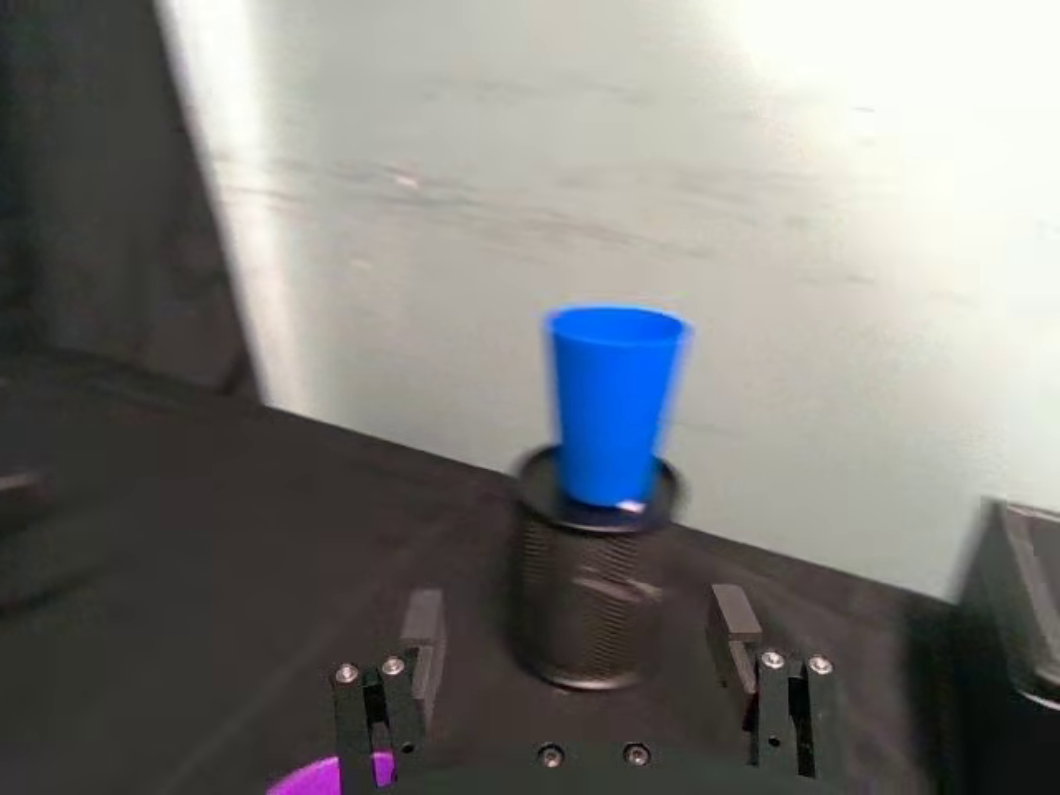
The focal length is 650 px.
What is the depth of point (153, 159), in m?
0.769
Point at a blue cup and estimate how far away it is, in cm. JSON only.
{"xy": [613, 351], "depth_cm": 26.4}
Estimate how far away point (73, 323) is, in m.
0.765
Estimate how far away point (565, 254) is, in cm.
71.9
